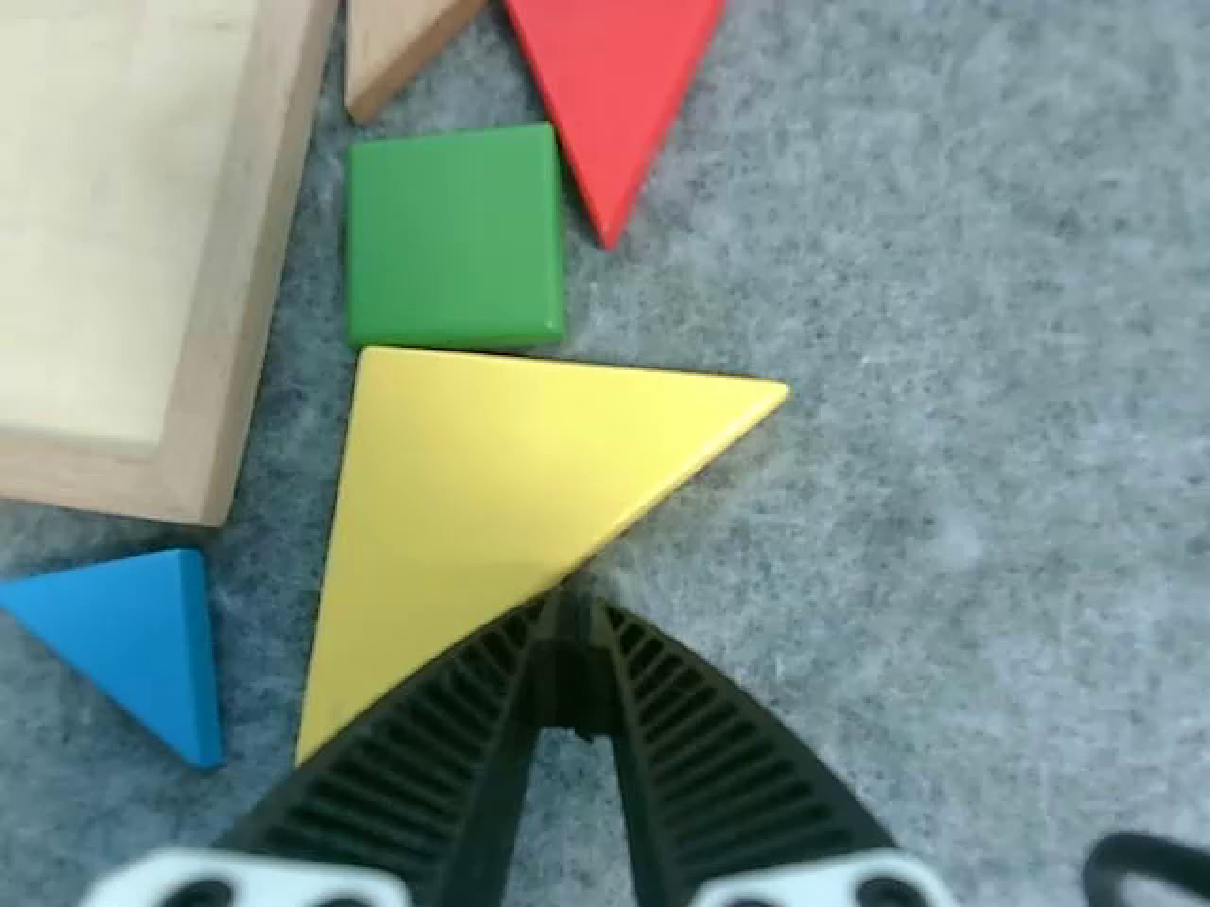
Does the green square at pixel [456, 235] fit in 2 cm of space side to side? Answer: No
